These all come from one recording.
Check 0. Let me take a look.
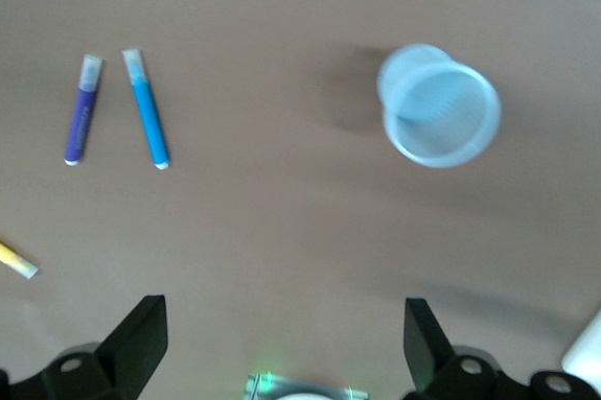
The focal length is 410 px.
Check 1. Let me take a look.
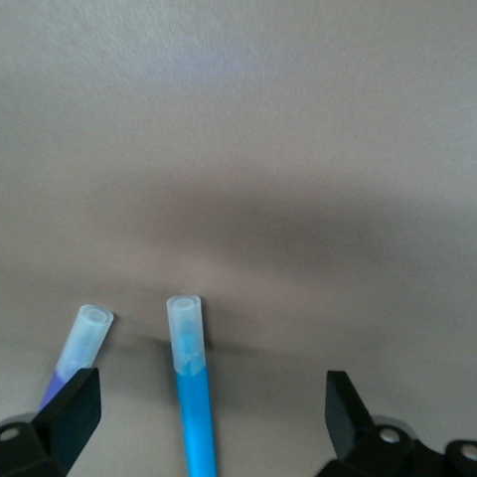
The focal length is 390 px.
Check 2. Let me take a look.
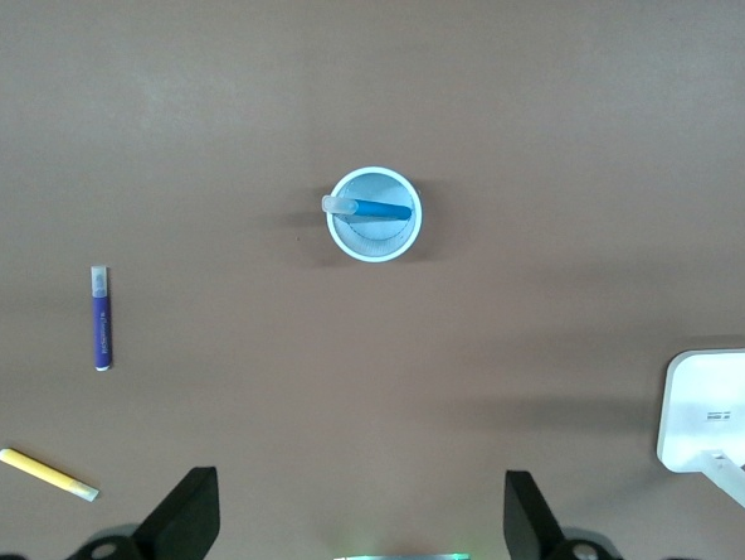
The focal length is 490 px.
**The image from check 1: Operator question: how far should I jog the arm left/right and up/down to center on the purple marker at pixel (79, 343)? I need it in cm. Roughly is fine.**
The offset is 6 cm left and 1 cm up.

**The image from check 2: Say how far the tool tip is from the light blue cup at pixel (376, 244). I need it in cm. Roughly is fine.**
Close to 40 cm.

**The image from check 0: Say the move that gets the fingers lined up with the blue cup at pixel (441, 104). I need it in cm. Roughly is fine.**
You'd go 14 cm right and 9 cm up.

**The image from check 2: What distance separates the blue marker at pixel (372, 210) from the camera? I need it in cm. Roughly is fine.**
Depth: 49 cm.

